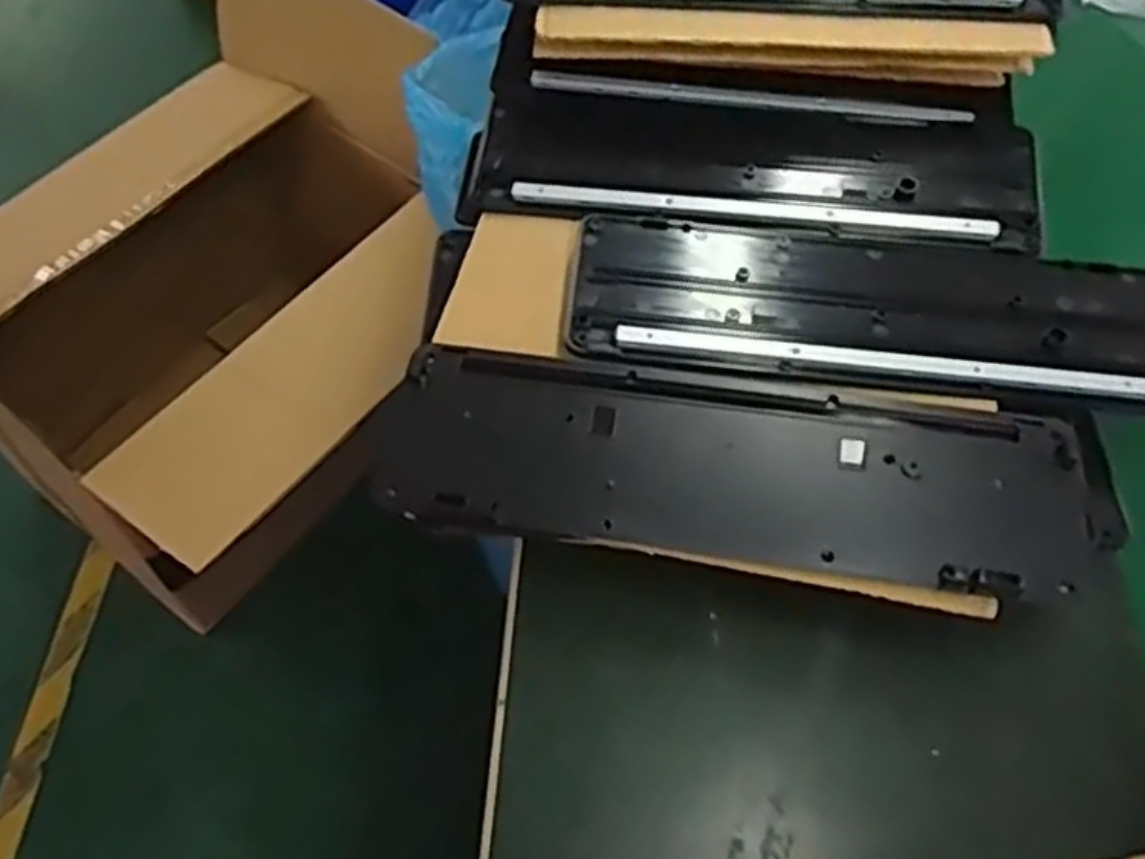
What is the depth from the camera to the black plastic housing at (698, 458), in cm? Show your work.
Opposite edges: (375, 445), (1111, 527)
Actual size across the line of sight ≈ 39.1 cm
Size in pixels = √((1111 − 375)² + (527 − 445)²) = 741 px
Focal length ≈ 970 px
Depth = focal length × actual size ÷ size in pixels = 970 × 39.1 ÷ 741 = 51.2 cm
